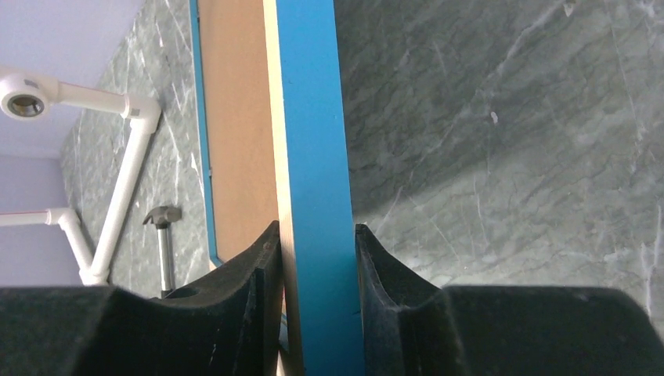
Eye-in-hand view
The point at (628, 160) lies at roughly 18.7 cm from the camera.
The point at (12, 167) has a depth from the camera of 74.0 cm.
The point at (347, 233) appears at a camera distance of 10.2 cm.
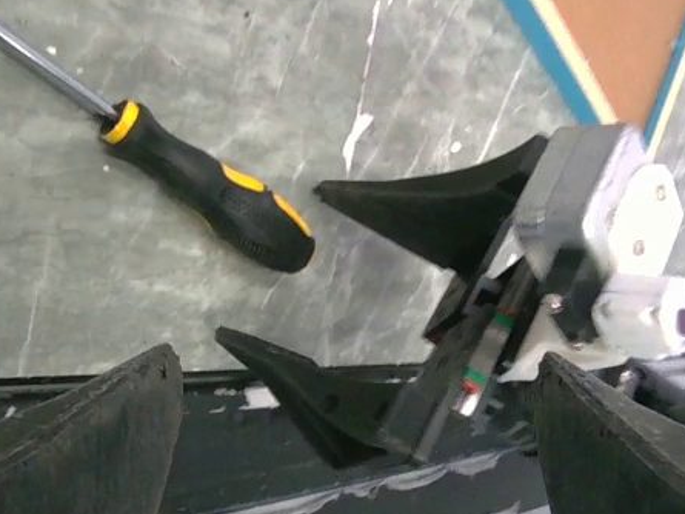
The point at (464, 297) lies at roughly 27.8 cm from the camera.
The point at (648, 251) has a depth from the camera of 18.0 cm.
The point at (604, 106) appears at a camera distance of 49.4 cm.
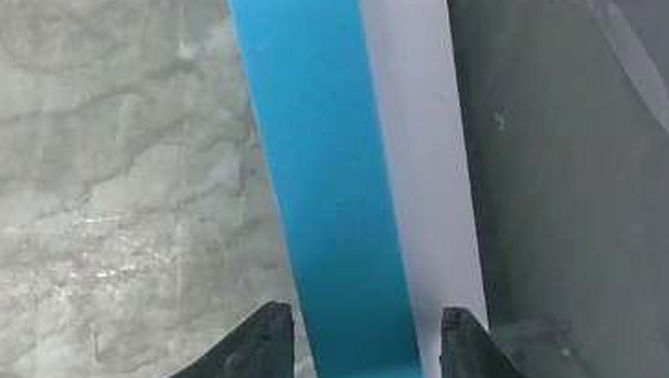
The point at (151, 94) lies at roughly 14.7 cm from the camera.
The point at (471, 347) has a depth from the camera of 11.4 cm.
The point at (579, 171) appears at a camera distance of 15.0 cm.
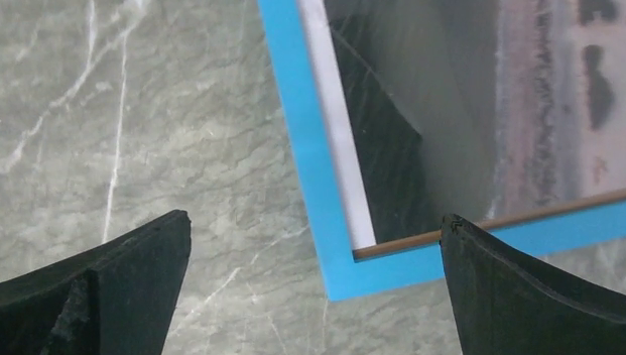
The point at (344, 282) lies at roughly 25.2 cm from the camera.
The point at (138, 116) has a depth from the camera of 26.0 cm.
The point at (412, 94) appears at a camera distance of 24.7 cm.
